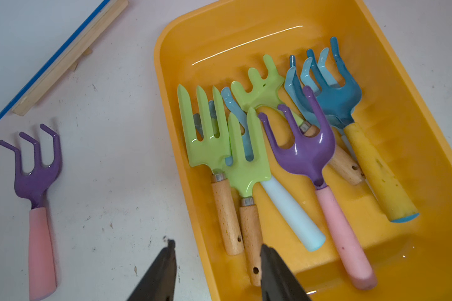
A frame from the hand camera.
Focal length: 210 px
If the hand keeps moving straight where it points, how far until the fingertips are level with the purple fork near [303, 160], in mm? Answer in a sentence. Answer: The gripper's remaining advance to be level with the purple fork near [303, 160] is 150 millimeters.
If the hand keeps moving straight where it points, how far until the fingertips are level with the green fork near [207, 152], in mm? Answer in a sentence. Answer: The gripper's remaining advance to be level with the green fork near [207, 152] is 153 millimeters.
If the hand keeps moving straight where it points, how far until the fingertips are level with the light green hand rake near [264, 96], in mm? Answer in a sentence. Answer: The gripper's remaining advance to be level with the light green hand rake near [264, 96] is 216 millimeters.
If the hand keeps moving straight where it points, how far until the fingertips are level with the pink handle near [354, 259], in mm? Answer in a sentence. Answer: The gripper's remaining advance to be level with the pink handle near [354, 259] is 79 millimeters.
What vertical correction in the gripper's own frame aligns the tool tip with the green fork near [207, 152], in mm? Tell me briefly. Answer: You'd move 35 millimeters down.
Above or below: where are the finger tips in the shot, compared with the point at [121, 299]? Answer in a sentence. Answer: The finger tips appear above the point at [121, 299] in the shot.
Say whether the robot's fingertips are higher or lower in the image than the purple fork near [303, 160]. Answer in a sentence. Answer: The robot's fingertips are lower in the image.
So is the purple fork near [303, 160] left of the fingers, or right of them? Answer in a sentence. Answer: To bring the tool in line with the purple fork near [303, 160], nudge it right.
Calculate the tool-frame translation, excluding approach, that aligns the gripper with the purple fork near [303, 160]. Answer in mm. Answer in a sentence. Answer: It's 105 millimeters right and 43 millimeters down in the gripper's frame.
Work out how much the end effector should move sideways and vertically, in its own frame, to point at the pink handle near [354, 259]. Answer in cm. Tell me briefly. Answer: Go 14.3 centimeters right and 11.2 centimeters down.
